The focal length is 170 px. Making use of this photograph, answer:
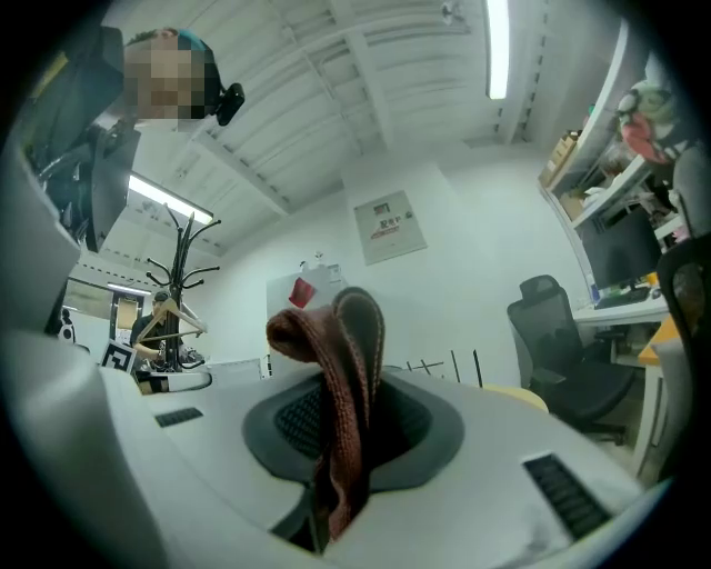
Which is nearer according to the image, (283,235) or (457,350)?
(457,350)

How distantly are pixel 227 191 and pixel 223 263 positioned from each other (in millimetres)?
1320

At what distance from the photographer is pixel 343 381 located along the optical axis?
0.079 meters

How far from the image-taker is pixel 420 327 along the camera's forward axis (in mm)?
1048

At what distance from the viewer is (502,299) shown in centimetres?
89.7

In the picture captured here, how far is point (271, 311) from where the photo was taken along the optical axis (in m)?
0.965

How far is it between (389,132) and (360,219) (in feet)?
3.092

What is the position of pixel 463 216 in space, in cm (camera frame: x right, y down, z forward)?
(82.4, -48.4, 110.8)

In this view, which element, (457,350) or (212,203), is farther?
(212,203)

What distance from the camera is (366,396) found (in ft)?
0.258

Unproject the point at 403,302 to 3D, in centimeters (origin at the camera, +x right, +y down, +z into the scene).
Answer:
(32.8, 16.3, 112.3)

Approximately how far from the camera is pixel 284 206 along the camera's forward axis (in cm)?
201.5

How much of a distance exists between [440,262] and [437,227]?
28.5cm

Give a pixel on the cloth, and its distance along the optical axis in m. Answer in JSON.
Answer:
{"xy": [337, 382], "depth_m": 0.078}

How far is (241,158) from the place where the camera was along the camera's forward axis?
4.341ft

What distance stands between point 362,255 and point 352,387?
125.6 cm

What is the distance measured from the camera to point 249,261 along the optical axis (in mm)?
2132

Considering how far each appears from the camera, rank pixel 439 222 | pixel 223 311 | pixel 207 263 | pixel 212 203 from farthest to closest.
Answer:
1. pixel 207 263
2. pixel 223 311
3. pixel 212 203
4. pixel 439 222
